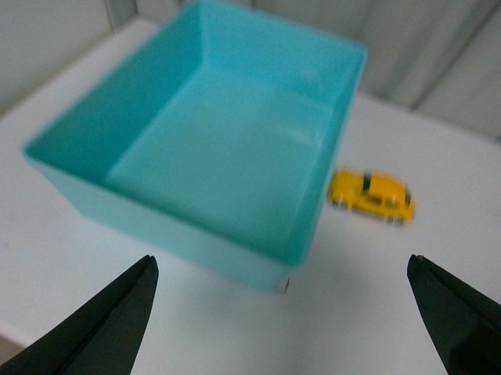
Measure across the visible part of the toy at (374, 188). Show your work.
Real span ≈ 5.1 cm
Edges: (367, 214), (380, 173)
Span in the image = √((380 − 367)² + (214 − 173)²) = 43 px
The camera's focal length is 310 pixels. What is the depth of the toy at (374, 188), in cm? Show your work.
Depth = focal length × real span / span in the image = 310 × 5.1 / 43 = 36.8 cm
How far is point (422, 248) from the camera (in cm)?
36.8
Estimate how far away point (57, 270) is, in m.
0.298
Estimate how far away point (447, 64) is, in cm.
41.9
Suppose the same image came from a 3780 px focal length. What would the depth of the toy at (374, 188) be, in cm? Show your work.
Depth = focal length × real span / span in the image = 3780 × 5.1 / 43 = 448.3 cm
